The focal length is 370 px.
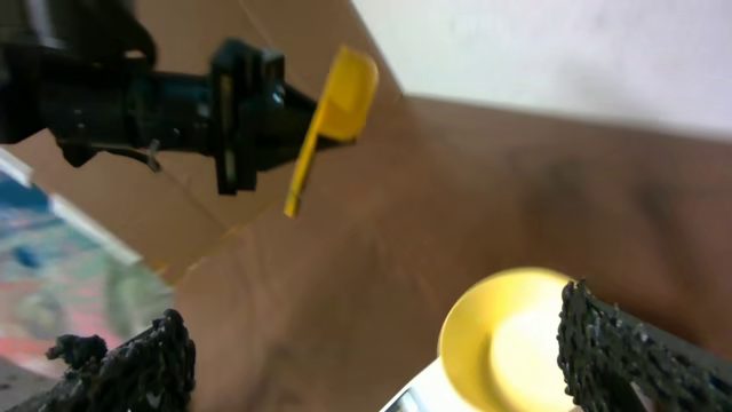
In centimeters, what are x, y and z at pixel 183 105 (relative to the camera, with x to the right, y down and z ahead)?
(-11.7, -6.4, 24.1)

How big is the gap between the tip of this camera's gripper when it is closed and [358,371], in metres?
0.375

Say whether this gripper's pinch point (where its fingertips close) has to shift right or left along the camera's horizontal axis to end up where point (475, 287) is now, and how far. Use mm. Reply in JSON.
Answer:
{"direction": "right", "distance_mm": 96}

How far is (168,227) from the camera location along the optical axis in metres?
0.934

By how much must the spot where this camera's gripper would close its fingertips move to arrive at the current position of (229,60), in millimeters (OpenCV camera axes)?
(-84, -126, 139)

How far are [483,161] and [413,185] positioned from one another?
5.03 inches

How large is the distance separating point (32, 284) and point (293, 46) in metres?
0.839

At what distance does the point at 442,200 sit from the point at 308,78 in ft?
1.752

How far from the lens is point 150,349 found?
0.083 m

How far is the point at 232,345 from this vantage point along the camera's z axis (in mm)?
615

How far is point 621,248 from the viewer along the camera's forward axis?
364 mm

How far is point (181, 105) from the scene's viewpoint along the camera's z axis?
241 mm

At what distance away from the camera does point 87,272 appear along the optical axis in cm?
91.0

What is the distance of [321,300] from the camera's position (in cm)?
57.1

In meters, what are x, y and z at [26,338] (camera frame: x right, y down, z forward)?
(-0.820, 0.328, 0.899)

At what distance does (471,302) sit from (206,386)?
465 millimetres

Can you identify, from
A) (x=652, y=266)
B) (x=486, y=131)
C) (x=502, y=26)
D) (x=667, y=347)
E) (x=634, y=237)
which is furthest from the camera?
(x=486, y=131)

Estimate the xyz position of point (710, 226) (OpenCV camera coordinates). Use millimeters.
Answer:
(317, 20, 334)

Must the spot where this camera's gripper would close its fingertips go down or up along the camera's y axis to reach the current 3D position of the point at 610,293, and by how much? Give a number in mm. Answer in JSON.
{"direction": "down", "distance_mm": 48}

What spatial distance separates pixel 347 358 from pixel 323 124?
0.319m

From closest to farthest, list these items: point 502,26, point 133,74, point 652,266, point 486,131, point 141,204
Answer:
point 133,74 < point 652,266 < point 502,26 < point 486,131 < point 141,204

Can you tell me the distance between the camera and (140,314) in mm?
988

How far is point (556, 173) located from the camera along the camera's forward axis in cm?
49.1

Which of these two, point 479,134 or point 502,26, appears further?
point 479,134

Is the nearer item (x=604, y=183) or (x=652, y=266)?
(x=652, y=266)

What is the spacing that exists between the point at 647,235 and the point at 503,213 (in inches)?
6.34

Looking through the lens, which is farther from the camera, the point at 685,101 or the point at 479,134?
the point at 479,134
